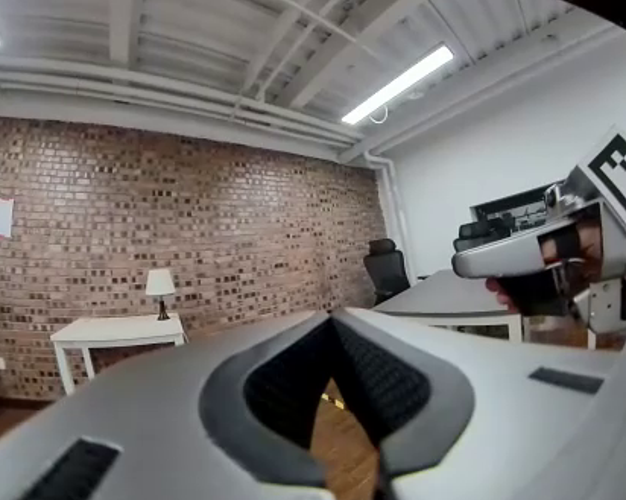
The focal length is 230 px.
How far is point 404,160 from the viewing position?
2.972 meters

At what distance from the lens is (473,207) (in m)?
2.432

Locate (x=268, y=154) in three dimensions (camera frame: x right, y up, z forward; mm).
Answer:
(-508, 1051, 2368)

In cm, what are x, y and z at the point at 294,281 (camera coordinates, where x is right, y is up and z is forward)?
(-19.9, -34.0, 245.6)

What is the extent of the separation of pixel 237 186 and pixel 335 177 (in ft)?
4.493

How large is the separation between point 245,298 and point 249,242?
1.743 feet

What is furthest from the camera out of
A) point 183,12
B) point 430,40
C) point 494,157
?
point 494,157

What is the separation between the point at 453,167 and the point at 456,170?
5.7 cm

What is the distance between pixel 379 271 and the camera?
8.017 ft

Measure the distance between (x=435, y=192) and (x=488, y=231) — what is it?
34.86 inches

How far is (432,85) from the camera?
6.858 feet

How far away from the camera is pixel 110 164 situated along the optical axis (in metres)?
1.457

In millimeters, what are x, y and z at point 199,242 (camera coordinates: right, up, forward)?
(-992, 40, 1920)

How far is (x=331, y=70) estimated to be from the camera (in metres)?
1.552

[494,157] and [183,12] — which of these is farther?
[494,157]

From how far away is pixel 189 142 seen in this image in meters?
1.859

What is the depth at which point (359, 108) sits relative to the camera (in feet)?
5.763

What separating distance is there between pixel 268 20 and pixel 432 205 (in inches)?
110.22

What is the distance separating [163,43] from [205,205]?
1474 mm

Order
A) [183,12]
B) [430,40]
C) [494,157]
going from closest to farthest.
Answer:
1. [183,12]
2. [430,40]
3. [494,157]

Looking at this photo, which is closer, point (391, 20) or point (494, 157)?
point (391, 20)

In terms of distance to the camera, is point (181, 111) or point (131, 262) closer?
point (131, 262)

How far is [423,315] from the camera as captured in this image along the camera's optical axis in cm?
108.7
